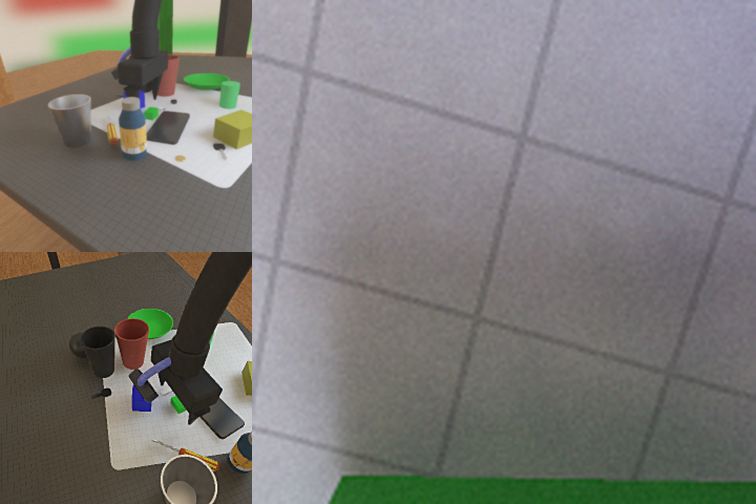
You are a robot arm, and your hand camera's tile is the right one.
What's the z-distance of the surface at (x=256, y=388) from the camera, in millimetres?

115 mm

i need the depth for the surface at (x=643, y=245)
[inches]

4.1 in

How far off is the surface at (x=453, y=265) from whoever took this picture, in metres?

0.108 m

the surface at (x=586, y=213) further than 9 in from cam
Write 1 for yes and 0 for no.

0

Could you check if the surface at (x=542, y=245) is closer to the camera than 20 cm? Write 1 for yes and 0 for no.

1

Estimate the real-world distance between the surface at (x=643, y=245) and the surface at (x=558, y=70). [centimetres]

1.4 cm

